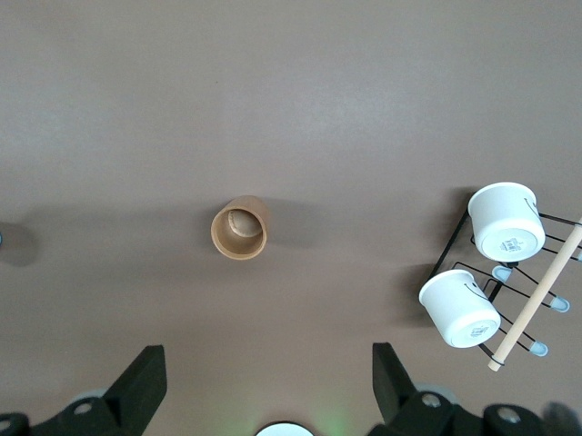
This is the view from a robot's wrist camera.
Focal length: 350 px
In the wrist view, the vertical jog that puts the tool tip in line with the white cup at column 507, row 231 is 0.6 cm up.
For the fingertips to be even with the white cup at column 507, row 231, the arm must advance 32.0 cm.
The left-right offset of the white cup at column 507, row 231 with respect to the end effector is 31.1 cm right.
